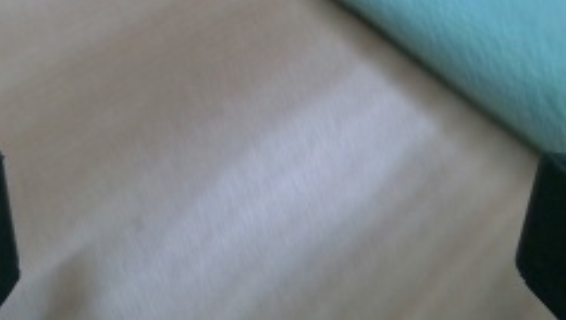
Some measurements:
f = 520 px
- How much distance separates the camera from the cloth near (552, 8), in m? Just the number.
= 0.150
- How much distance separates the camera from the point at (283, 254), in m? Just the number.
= 0.117
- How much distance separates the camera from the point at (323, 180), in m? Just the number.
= 0.127
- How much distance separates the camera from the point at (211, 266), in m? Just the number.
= 0.114
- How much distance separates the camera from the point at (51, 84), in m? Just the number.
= 0.131
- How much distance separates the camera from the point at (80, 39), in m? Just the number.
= 0.138
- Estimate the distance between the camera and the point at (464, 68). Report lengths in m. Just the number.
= 0.140
